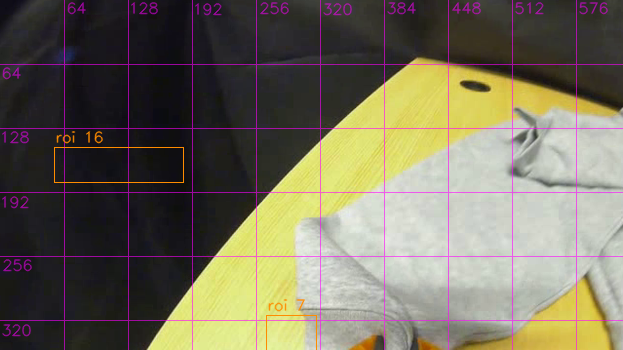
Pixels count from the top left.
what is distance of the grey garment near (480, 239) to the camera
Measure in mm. 195
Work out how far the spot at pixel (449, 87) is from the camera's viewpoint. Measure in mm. 437
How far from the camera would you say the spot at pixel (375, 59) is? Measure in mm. 577
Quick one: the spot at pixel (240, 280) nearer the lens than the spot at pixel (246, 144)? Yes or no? yes
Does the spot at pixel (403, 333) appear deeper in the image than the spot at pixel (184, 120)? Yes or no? no
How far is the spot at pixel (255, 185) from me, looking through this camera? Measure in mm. 748
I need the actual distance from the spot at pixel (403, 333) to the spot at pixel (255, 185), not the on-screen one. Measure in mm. 652
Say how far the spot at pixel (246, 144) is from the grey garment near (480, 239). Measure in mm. 564
